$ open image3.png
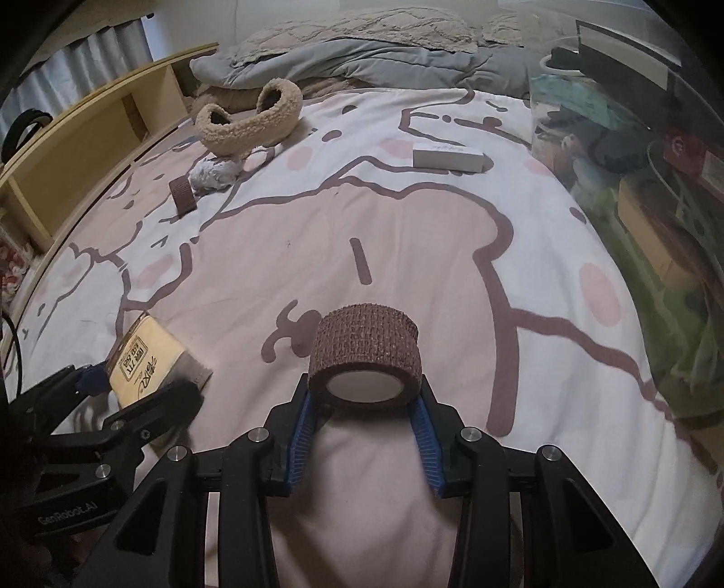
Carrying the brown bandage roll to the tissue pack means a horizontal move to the left in the frame.
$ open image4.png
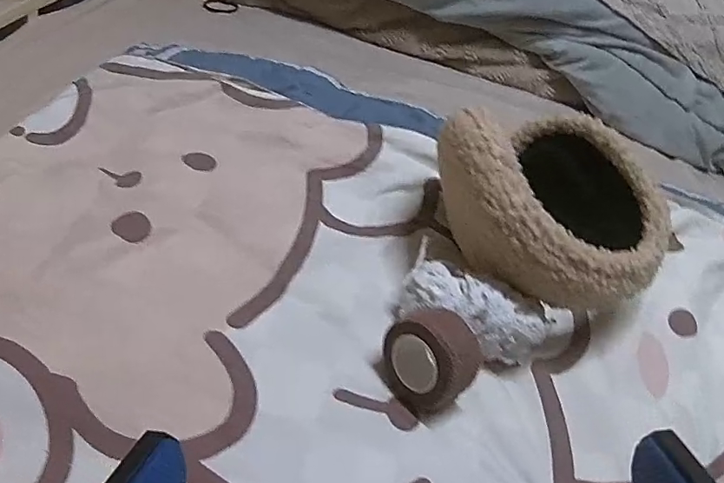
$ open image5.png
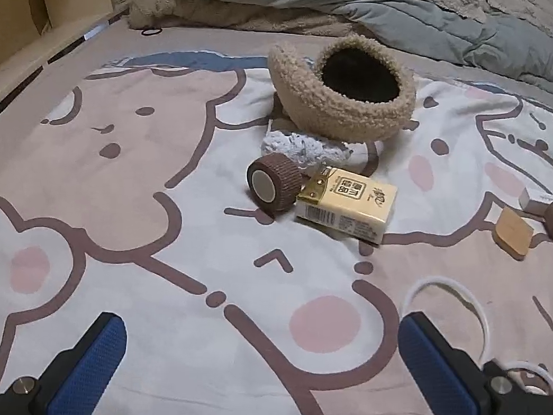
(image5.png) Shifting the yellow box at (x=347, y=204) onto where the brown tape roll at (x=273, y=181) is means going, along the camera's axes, 5.6 centimetres left, 1.9 centimetres up and 1.6 centimetres forward.
